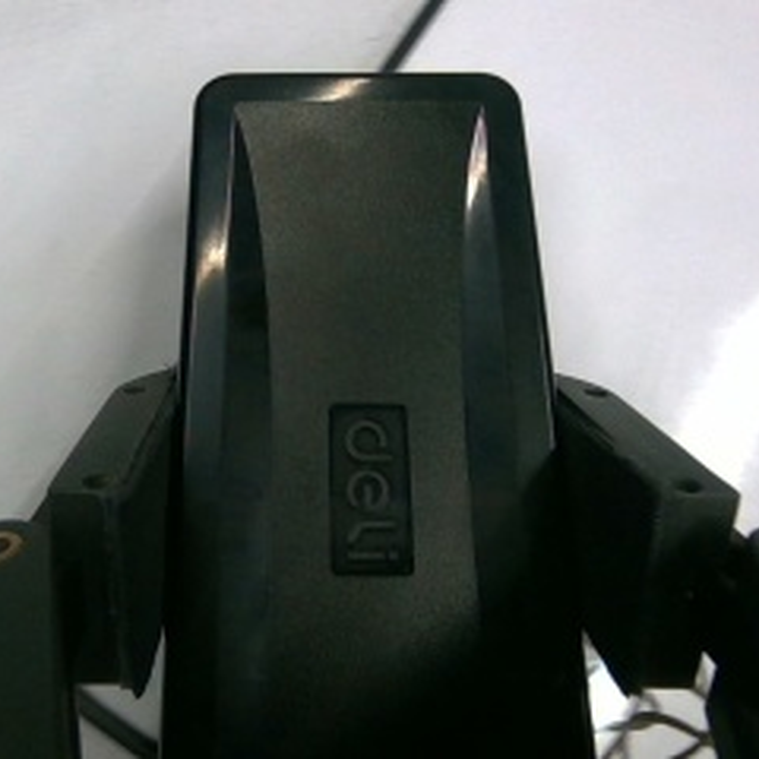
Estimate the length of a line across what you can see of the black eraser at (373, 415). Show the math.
Real size ≈ 4.3 cm
Endpoints: (185, 415), (551, 415)
Apparent size = 551 − 185 = 366 px
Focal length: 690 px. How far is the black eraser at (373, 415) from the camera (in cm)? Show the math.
Depth = focal length × real size / apparent size = 690 × 4.3 / 366 = 8.1 cm
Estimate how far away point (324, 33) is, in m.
0.149
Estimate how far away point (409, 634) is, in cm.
7.3
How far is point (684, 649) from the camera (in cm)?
6.7
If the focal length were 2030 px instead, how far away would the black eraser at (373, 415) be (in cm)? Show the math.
Depth = focal length × real size / apparent size = 2030 × 4.3 / 366 = 23.8 cm
